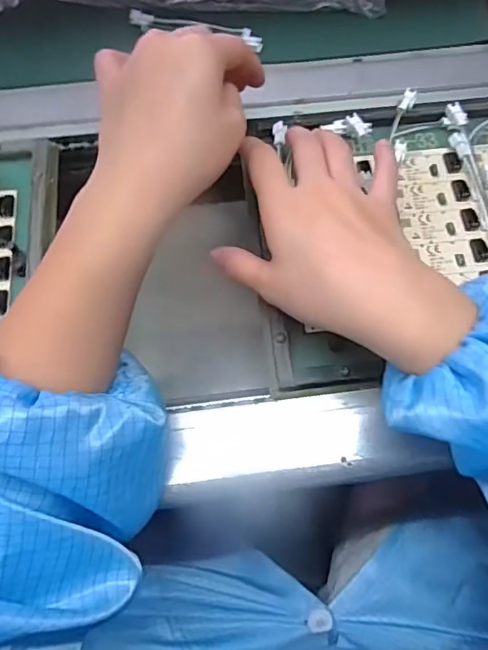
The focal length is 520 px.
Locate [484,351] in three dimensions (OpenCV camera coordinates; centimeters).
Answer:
(10.1, 1.0, 21.5)

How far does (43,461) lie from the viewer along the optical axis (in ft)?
0.73

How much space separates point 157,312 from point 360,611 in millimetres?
295

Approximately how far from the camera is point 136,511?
0.884ft

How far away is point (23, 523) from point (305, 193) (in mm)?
205

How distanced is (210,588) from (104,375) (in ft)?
0.97

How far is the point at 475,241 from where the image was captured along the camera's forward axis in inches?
13.57

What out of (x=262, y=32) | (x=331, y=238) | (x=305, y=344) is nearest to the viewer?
(x=331, y=238)

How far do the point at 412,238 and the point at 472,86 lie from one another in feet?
0.45

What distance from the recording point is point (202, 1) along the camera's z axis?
1.380ft

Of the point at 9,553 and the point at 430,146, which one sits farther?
the point at 430,146

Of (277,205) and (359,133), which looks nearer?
(277,205)

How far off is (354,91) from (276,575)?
420mm

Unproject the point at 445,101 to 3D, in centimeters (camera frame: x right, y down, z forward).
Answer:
(15.1, -16.8, 36.9)

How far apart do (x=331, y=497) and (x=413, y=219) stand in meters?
0.34

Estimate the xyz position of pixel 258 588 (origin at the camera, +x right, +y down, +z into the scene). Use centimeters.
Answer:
(1.4, 22.9, 47.5)

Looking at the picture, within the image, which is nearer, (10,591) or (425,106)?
(10,591)

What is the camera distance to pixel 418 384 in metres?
0.23

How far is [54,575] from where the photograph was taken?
0.25 metres

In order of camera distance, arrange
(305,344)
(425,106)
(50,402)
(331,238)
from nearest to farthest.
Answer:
(50,402) → (331,238) → (305,344) → (425,106)

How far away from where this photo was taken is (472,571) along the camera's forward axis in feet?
1.49

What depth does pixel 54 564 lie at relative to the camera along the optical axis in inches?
9.85

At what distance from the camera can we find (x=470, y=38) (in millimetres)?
400
